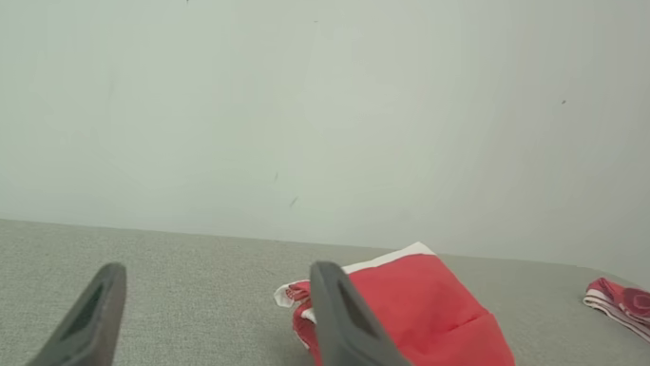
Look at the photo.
Taking depth into account, point (468,10) and point (82,182) are 0.569 m apart.
Taking depth into account, point (630,240) and point (559,358) are 0.630 m apart.
Taking depth into account, point (229,0) and point (626,365) are 0.565 m apart.
Seen from the camera, point (626,365) lies at a depth of 0.435 m.
